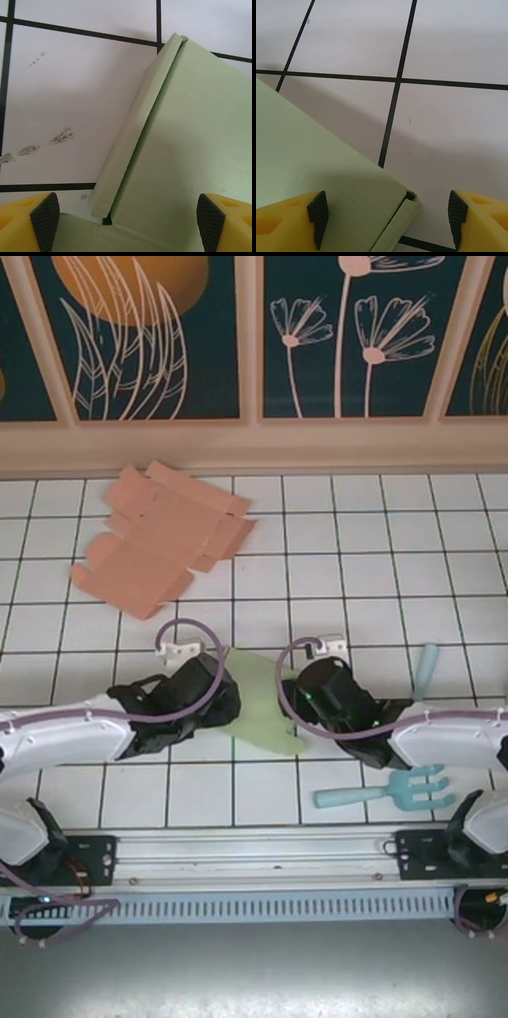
Input: How far in front of the tool tip does the box near 274,149 sit along the gripper's pointing direction, ignoring sideways offset in centimetres?
Output: Approx. 2.6cm
Input: Please report the left/right offset of the box near 274,149 from the gripper. Give it in centimetres.
Output: Left by 5.9cm
Input: on the wrist cam picture how far up or down is the box near 274,149 from where the fingers aim
Give it in centimetres.
Output: Up by 1.1cm
